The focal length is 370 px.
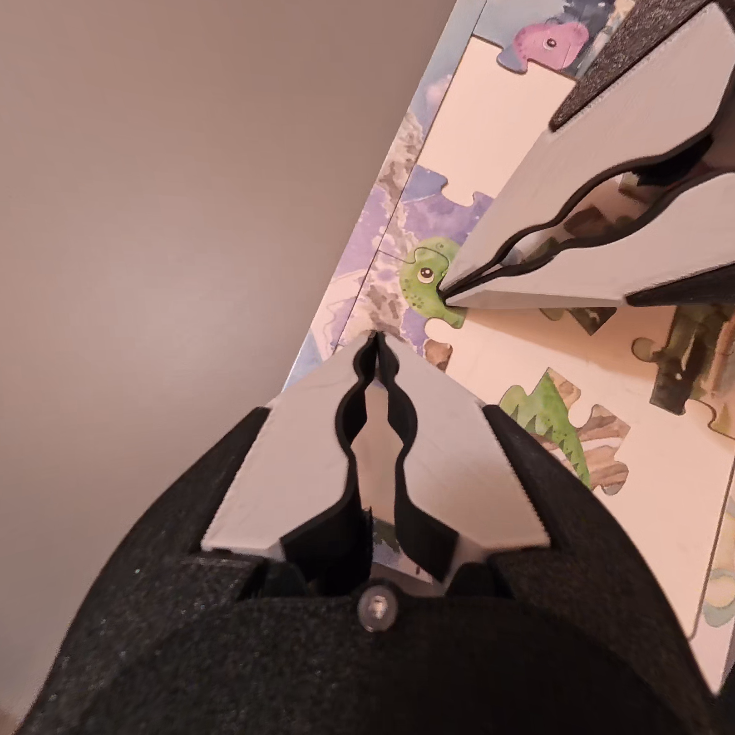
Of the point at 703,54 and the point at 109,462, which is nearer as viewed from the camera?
the point at 703,54

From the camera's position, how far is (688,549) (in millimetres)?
155

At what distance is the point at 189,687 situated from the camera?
0.147ft

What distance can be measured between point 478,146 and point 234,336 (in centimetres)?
14.3

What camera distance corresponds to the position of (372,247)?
0.163 metres

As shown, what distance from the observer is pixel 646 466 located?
0.519ft

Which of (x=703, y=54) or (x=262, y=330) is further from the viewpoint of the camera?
(x=262, y=330)

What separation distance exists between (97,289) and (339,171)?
113 mm

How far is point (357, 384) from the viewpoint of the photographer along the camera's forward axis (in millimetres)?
103

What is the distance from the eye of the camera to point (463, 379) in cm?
15.8

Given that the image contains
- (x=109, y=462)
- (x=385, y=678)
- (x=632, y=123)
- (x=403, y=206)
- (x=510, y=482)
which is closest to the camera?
(x=385, y=678)

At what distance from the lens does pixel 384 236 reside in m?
0.164

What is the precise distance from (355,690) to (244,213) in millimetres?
166

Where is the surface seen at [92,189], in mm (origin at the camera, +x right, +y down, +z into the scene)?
(-114, -75, 159)

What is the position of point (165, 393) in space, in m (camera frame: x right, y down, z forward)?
(-0.080, 0.010, 0.150)

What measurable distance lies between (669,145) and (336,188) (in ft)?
0.392

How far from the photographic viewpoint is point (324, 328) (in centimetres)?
15.7

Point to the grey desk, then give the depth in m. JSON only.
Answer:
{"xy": [112, 172], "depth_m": 0.160}
